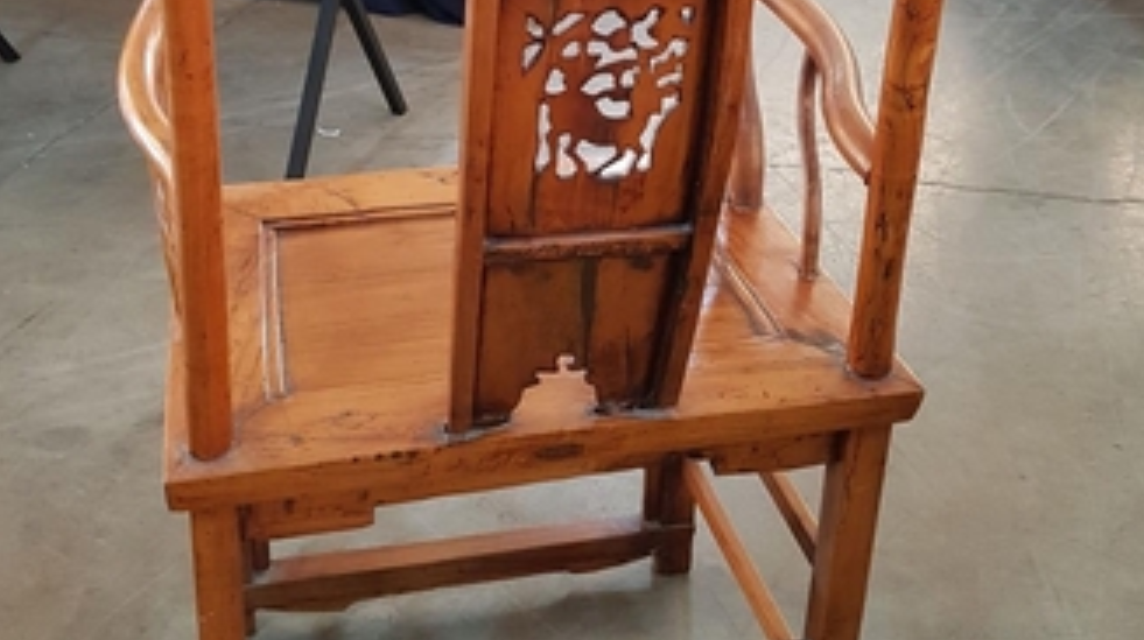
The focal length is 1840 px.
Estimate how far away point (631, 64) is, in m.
1.215
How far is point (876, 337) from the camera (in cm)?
146.4
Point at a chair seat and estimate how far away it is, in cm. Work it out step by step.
Position in the image: (393, 365)
Edge pixels: (176, 358), (918, 386)
Apparent size = sqrt((918 - 176)**2 + (386 - 358)**2) = 743 px
Actual size ~ 60.4 cm
Depth = focal length * actual size / apparent size = 1840 * 60.4 / 743 = 149.6 cm
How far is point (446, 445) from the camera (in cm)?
138.8
